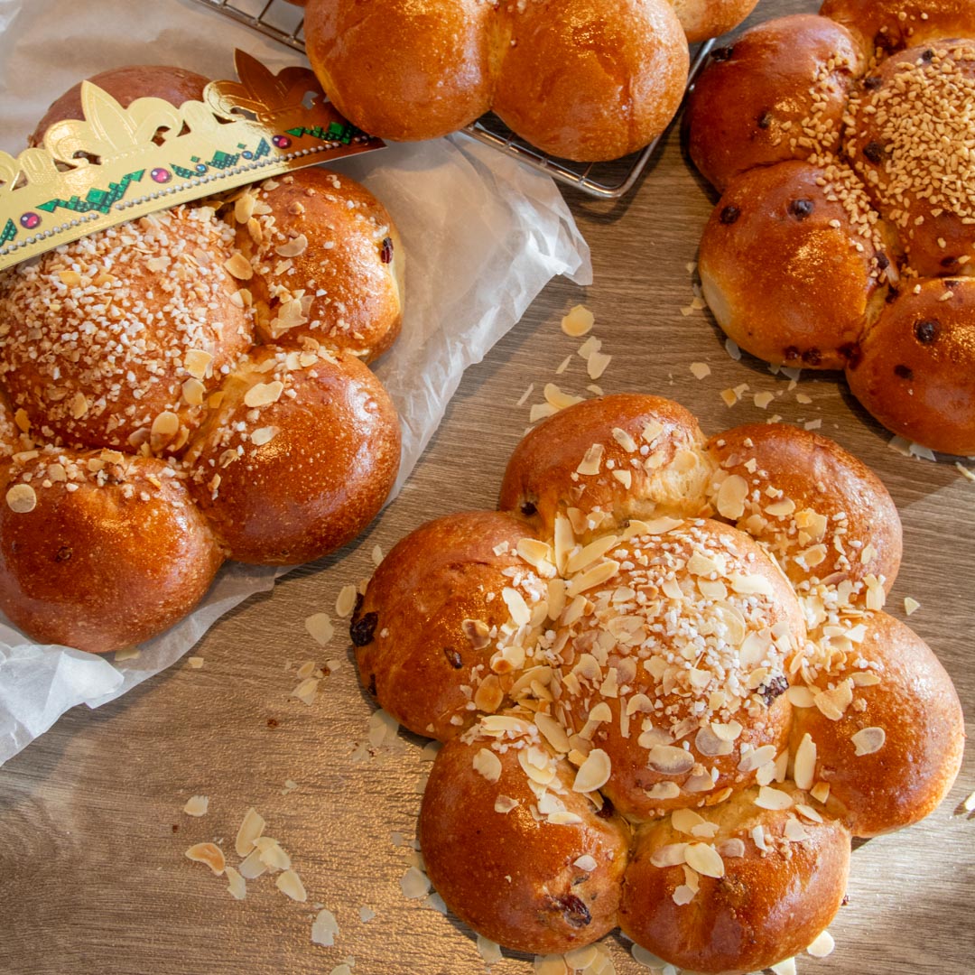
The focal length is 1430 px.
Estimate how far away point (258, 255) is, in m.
0.524
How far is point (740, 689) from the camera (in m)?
0.475
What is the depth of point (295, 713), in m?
0.536
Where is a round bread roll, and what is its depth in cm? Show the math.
Location: (682, 666)
Edge pixels: (654, 815), (711, 523)
Apparent size = sqrt((711 - 654)^2 + (815 - 523)^2) = 298 px
Real size: about 10.0 cm
Distance = focal length * real size / apparent size = 1430 * 10.0 / 298 = 48.0 cm
